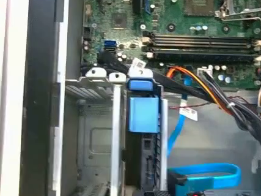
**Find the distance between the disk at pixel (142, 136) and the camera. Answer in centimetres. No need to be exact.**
Roughly 19 cm

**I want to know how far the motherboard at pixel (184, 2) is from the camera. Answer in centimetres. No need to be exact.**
Roughly 34 cm

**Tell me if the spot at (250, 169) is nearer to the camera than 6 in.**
Nope

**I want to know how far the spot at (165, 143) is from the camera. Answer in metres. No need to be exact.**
Roughly 0.19 m

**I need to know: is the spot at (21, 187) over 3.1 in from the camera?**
Yep

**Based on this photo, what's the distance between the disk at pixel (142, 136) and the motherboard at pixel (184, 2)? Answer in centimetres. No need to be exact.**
Roughly 23 cm

